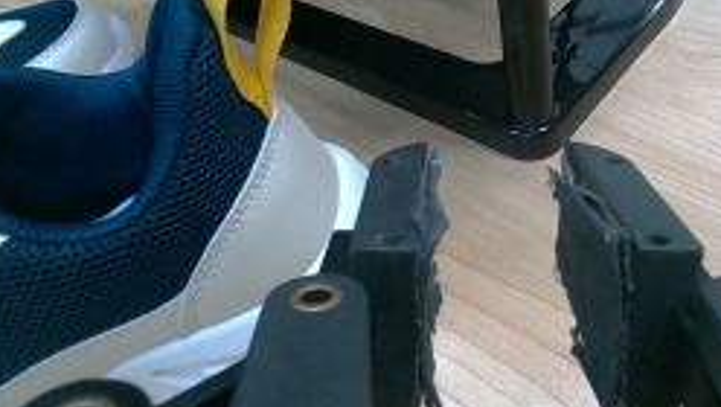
Of the pair point (x=466, y=297) and point (x=388, y=327), the one farther out is point (x=466, y=297).
The distance from the camera to point (x=170, y=53) is 14.0 centimetres.
Along the camera's viewing axis, point (x=603, y=283) is 7.9 centimetres out.
Point (x=289, y=242) and point (x=370, y=143) sit about 10.0 centimetres from each other.
The camera's distance to point (x=289, y=242) comes out to 16.3 centimetres.
A straight line from point (x=603, y=283) to point (x=440, y=13) would be 24.7 centimetres long.
Looking at point (x=370, y=143) and point (x=440, y=13), what sits nearer the lens is point (x=370, y=143).
Measured point to point, point (x=388, y=327) and point (x=170, y=53) are 8.9 centimetres apart.
